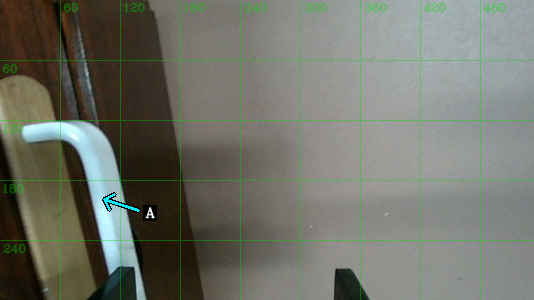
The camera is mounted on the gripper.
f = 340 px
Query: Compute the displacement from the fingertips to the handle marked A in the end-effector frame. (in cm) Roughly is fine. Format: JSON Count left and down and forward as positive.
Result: {"left_cm": 5, "down_cm": -5, "forward_cm": -2}
